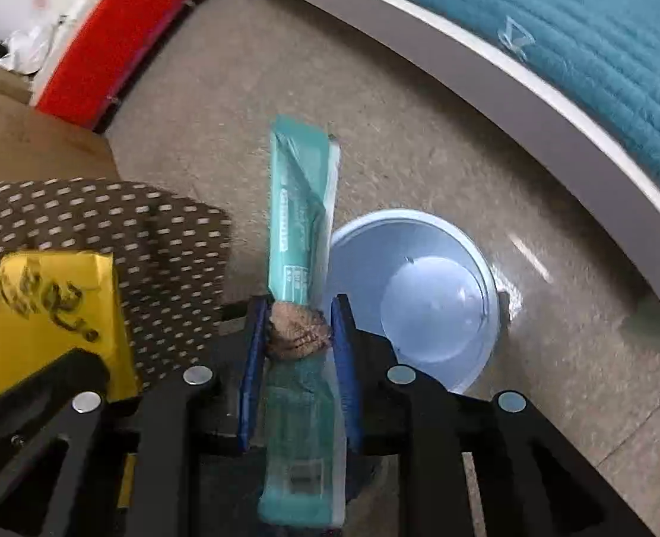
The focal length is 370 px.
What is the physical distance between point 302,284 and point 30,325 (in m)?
0.10

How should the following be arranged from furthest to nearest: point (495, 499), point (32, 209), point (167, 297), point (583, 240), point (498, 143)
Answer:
point (498, 143), point (583, 240), point (167, 297), point (32, 209), point (495, 499)

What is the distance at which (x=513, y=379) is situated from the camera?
1.896ft

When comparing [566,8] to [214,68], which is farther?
[214,68]

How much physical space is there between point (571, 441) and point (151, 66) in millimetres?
1732

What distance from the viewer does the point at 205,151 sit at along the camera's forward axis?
95.3cm

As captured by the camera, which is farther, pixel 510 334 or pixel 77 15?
pixel 77 15

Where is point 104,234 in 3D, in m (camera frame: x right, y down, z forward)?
(-0.138, -0.017, 0.194)

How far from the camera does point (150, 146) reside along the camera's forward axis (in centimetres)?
107.9

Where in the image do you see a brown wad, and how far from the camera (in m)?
[298,331], 0.111 m

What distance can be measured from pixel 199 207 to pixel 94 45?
124.8cm

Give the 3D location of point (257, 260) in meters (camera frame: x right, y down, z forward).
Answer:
(-0.168, -0.017, 0.838)

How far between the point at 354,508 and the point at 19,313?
2.588 feet

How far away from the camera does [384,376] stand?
0.08 meters

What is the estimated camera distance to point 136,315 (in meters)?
0.23

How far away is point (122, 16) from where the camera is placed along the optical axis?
0.90 metres

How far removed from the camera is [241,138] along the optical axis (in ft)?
2.95

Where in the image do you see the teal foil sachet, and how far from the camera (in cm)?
(301, 228), 12.1 cm

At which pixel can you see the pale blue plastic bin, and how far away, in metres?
(413,288), 0.650 metres

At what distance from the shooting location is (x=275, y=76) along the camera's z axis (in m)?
0.87
